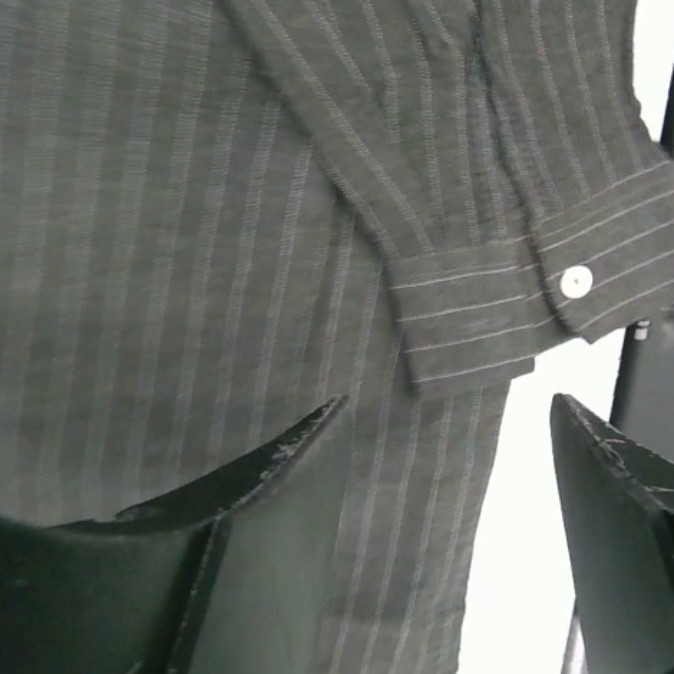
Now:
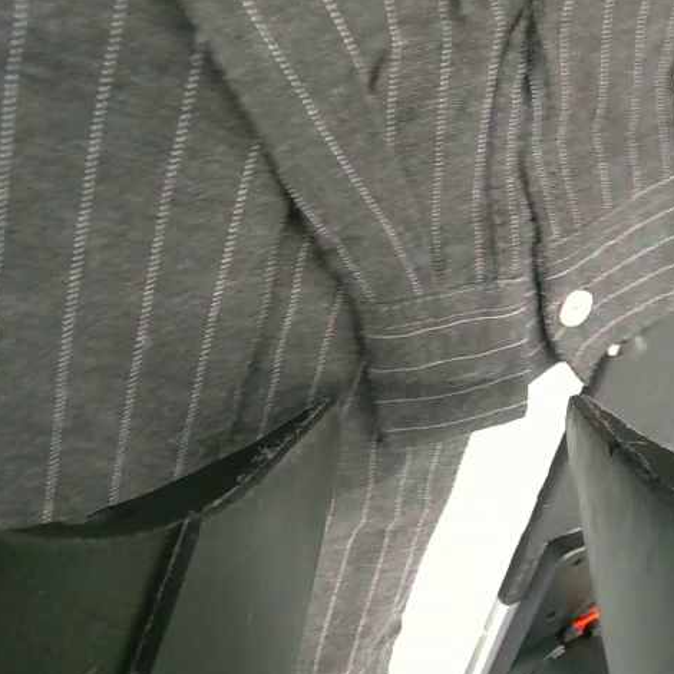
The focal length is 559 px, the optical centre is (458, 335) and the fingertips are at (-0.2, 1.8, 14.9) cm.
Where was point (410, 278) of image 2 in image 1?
[421, 237]
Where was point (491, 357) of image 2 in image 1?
[494, 309]
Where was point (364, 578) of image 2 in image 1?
[417, 528]
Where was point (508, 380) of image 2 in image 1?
[512, 333]
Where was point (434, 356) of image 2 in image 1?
[447, 305]
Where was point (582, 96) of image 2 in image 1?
[540, 105]
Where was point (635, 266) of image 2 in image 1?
[632, 250]
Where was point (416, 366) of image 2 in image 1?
[434, 313]
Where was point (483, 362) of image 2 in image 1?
[488, 312]
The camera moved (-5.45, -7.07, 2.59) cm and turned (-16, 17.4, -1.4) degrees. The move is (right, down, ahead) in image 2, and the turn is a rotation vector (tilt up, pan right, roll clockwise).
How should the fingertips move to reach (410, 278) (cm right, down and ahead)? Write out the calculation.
In image 1: (421, 237)
Lens distortion: small
Without the rotation = (421, 237) rotated by (16, -17.4, 1.4) degrees = (232, 44)
Parallax in y = 44 - 278 = -234 px
Pixels from centre = 44 - 335 = -291 px
Depth = (focal length * move down - pixels from centre * move ahead) / parallax = (559 * (-7.07) - (-291) * 2.59) / (-234) = (-3952.13 - (-753.69)) / (-234) = -3198.44 / (-234) = 13.7 cm
Right of the camera = (x - centre x) * depth / focal length = (410 - 458) * 13.7 / 559 = -1.2 cm
Down from the camera = (y - centre y) * depth / focal length = (278 - 335) * 13.7 / 559 = -1.4 cm
From the fingertips = (right, down, depth) - fingertips = (-1.2, -1.4, 13.7) - (-0.2, 1.8, 14.9) = (-1.0, -3.2, -1.2) cm
Between the fingers? no
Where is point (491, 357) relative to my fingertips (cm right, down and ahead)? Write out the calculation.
In image 1: (494, 309)
Lens distortion: small
Without the rotation = (494, 309) rotated by (16, -17.4, 1.4) degrees = (320, 141)
Parallax in y = 141 - 357 = -216 px
Pixels from centre = 141 - 335 = -194 px
Depth = (focal length * move down - pixels from centre * move ahead) / parallax = (559 * (-7.07) - (-194) * 2.59) / (-216) = (-3952.13 - (-502.46)) / (-216) = -3449.67 / (-216) = 16.0 cm
Right of the camera = (x - centre x) * depth / focal length = (491 - 458) * 16.0 / 559 = 0.9 cm
Down from the camera = (y - centre y) * depth / focal length = (357 - 335) * 16.0 / 559 = 0.6 cm
From the fingertips = (right, down, depth) - fingertips = (0.9, 0.6, 16.0) - (-0.2, 1.8, 14.9) = (1.1, -1.2, 1.1) cm
Between the fingers? no
